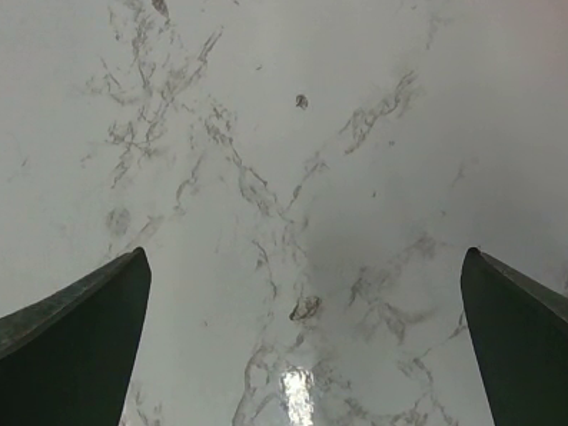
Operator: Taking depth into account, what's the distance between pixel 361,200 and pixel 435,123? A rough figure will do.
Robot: 40 millimeters
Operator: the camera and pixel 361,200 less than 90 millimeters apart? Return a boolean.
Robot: false
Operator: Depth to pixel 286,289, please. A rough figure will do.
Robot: 214 millimeters
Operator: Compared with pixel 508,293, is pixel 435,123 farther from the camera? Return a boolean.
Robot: true
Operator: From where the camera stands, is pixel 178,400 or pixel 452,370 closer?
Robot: pixel 452,370
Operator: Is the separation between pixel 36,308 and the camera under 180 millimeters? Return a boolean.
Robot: true
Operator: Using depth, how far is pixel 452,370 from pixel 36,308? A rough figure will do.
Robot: 134 millimeters
